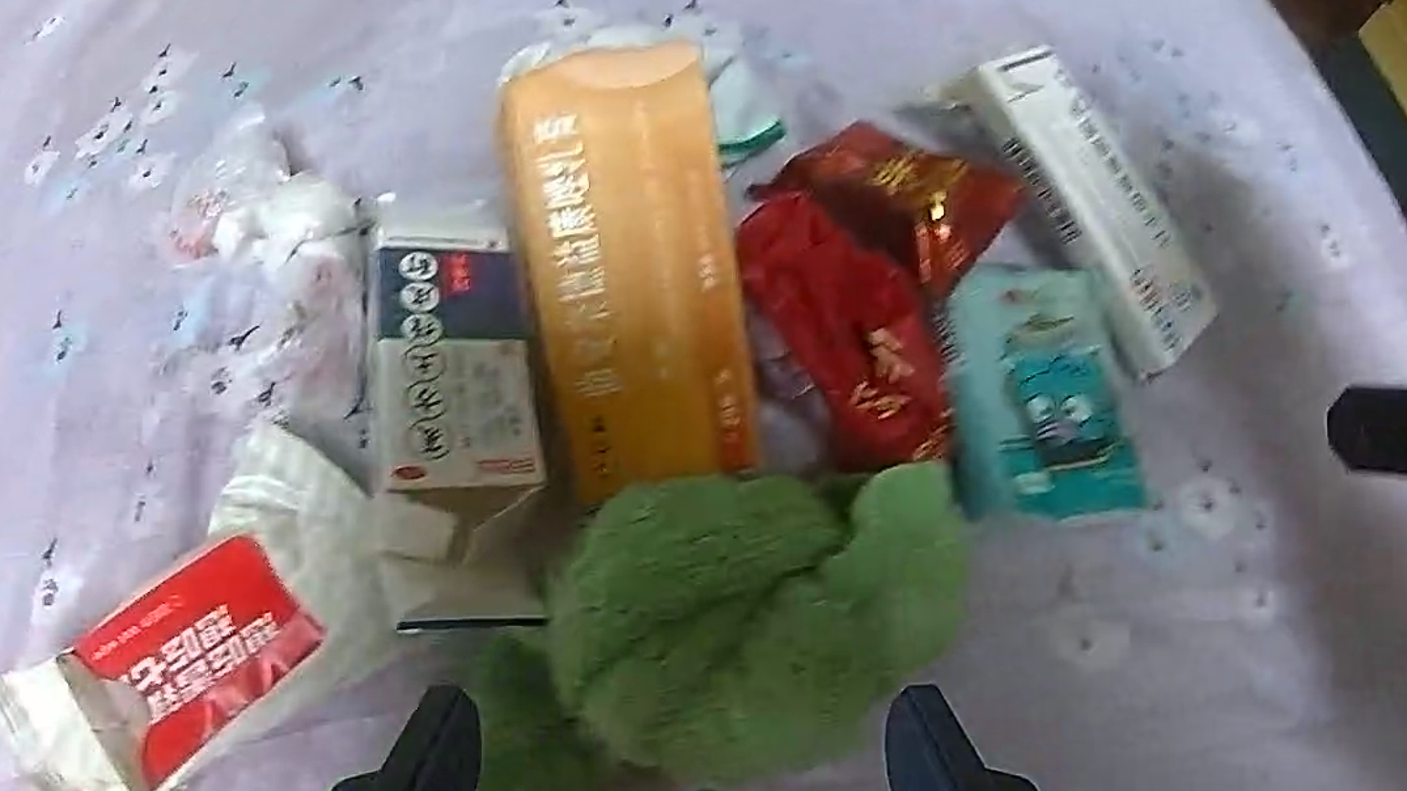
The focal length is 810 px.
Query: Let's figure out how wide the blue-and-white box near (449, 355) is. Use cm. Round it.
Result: Maybe 4 cm.
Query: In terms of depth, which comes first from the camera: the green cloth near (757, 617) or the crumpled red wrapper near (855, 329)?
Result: Going with the green cloth.
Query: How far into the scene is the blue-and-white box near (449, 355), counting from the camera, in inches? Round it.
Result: The depth is 7 in.
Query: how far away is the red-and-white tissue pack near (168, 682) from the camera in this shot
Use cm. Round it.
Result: Depth: 16 cm.
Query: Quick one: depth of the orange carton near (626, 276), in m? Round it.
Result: I'd say 0.18 m.
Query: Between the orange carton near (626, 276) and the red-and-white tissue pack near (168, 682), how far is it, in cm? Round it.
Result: Just about 14 cm.
